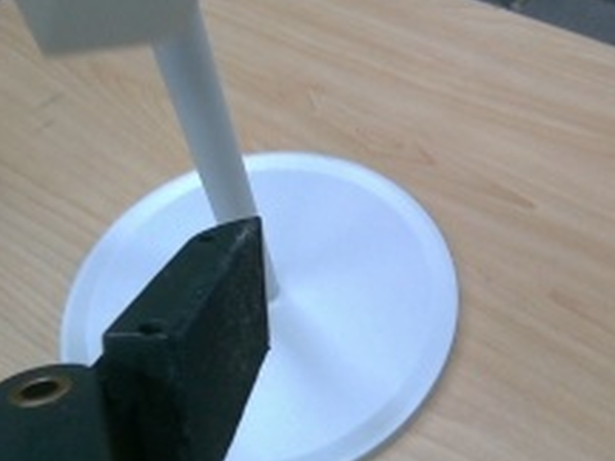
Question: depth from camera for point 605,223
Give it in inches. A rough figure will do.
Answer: 14 in

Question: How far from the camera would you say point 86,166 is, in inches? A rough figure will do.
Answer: 17 in

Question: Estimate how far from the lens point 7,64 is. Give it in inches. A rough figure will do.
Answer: 20 in

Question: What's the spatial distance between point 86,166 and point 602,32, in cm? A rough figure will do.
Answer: 138 cm

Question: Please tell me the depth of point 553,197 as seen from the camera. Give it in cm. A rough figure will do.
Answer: 37 cm

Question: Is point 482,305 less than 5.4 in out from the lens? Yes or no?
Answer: No

